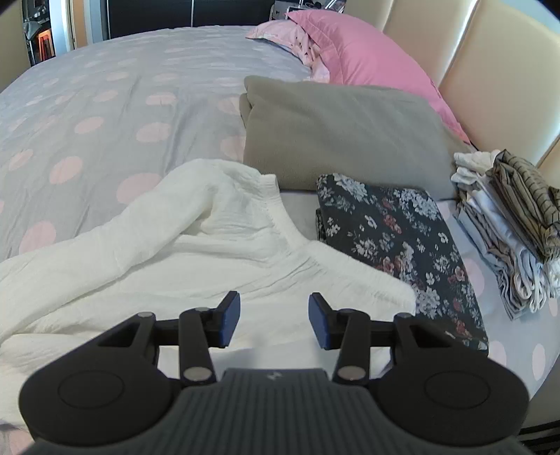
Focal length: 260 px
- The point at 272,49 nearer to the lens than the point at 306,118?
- No
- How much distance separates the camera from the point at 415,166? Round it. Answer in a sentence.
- Relative to the camera, the point at 415,166 sits at a depth of 16 inches.
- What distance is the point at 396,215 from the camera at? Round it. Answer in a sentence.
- Relative to the camera, the point at 396,215 sits at a depth of 13 inches.
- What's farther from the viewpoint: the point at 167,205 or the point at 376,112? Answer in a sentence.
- For the point at 167,205 versus the point at 376,112, the deeper object is the point at 376,112.
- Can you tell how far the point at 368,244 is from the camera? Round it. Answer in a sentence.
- The camera's distance to the point at 368,244 comes out to 11 inches.
